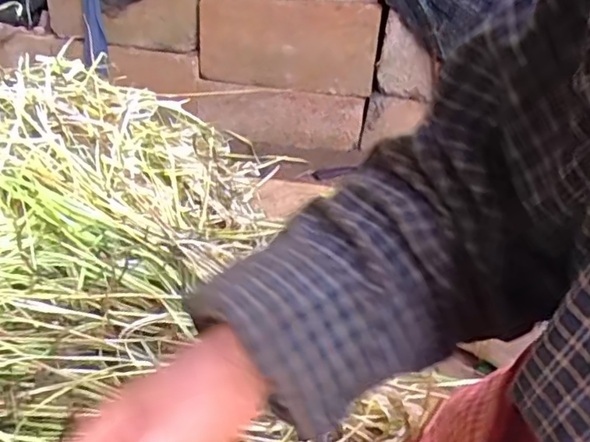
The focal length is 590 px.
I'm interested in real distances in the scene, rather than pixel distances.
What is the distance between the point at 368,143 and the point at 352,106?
0.089 m

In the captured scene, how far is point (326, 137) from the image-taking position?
52.25 inches

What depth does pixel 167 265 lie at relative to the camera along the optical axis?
733mm

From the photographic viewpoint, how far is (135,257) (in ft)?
2.365

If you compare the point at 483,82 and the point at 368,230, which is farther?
the point at 368,230

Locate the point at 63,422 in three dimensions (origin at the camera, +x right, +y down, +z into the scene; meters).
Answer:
(-0.247, 0.216, 0.602)

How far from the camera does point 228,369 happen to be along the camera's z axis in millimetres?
275

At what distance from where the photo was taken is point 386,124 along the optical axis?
1.263 meters

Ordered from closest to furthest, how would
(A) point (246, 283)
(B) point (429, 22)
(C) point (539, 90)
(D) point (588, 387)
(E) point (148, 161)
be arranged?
(D) point (588, 387)
(C) point (539, 90)
(A) point (246, 283)
(E) point (148, 161)
(B) point (429, 22)

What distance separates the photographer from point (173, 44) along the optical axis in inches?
53.12

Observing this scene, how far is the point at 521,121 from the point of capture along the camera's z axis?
0.265m

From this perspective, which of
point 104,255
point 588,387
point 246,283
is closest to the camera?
point 588,387

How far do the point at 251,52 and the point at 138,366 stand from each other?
831 millimetres

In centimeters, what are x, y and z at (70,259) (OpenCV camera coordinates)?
(-28.3, 4.9, 71.0)

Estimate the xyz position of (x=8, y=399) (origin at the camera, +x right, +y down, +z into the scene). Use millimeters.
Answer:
(-310, 195, 601)

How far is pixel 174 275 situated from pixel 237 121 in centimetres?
71.9

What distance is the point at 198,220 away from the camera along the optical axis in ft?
3.047

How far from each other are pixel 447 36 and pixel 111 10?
76.4cm

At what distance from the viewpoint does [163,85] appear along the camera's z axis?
131.4cm

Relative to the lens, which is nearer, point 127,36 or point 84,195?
point 84,195

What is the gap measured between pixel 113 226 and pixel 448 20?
75.8 cm

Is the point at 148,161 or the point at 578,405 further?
the point at 148,161

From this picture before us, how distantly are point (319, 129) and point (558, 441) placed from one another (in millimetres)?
1126
